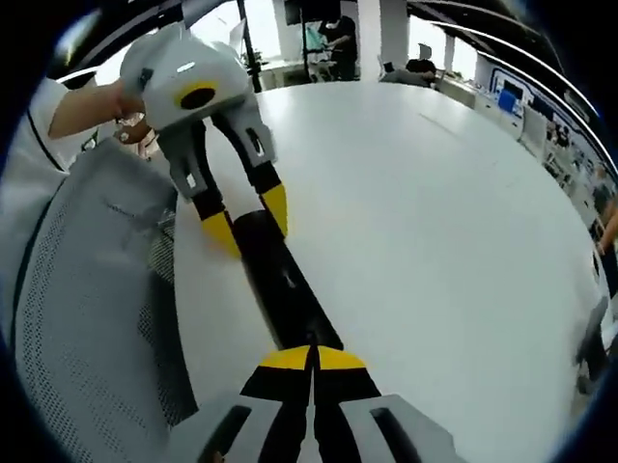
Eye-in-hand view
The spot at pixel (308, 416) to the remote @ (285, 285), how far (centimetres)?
10.1
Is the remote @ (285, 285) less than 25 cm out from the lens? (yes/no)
yes
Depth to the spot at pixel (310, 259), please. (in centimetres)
17.4
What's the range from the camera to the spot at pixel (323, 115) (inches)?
14.3
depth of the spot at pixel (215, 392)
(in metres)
0.113
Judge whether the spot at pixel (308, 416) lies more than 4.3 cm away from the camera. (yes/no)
yes
